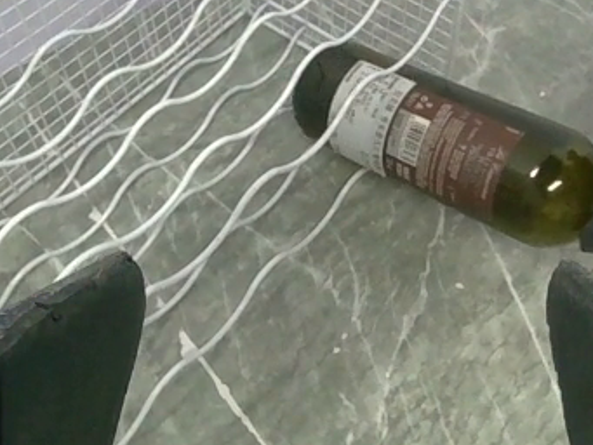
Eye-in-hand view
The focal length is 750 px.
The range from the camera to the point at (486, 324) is 48 cm.
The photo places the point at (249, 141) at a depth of 56 cm.
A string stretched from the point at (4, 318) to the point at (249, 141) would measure 45 cm.
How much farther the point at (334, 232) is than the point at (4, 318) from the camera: 41 cm.
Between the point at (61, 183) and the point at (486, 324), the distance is 31 cm.
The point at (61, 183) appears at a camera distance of 55 cm.
